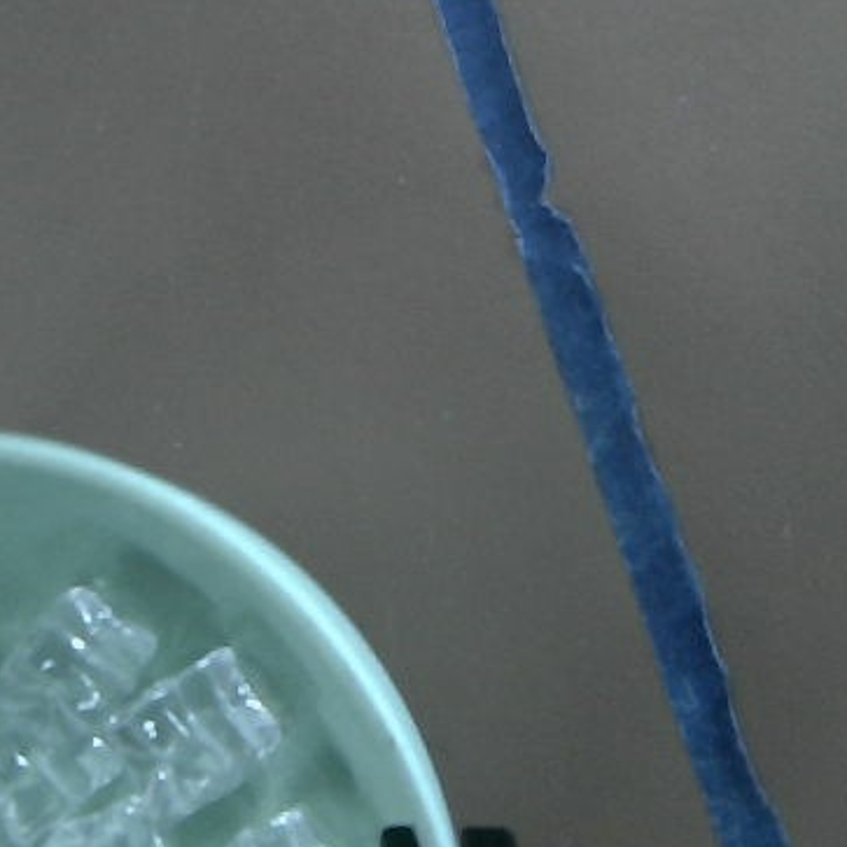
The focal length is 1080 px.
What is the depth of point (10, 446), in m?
0.170
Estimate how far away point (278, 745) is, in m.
0.173
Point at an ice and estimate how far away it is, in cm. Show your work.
Pixel: (197, 733)
Edges: (132, 773), (259, 699)
Apparent size = sqrt((259 - 132)^2 + (773 - 699)^2) = 147 px
True size ≈ 2.4 cm
Depth = focal length * true size / apparent size = 1080 * 2.4 / 147 = 17.6 cm
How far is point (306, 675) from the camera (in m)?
0.174
